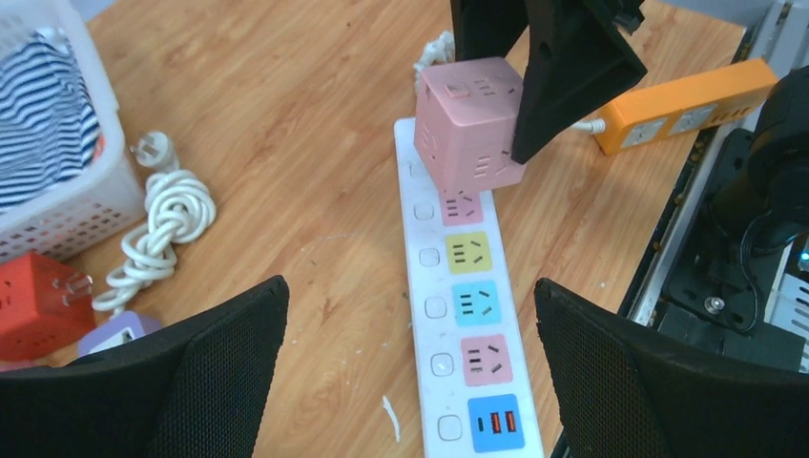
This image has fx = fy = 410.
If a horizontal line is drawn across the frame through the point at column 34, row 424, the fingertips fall above it.
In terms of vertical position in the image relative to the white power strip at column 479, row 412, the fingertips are further up.
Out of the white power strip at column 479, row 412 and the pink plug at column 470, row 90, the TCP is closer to the pink plug.
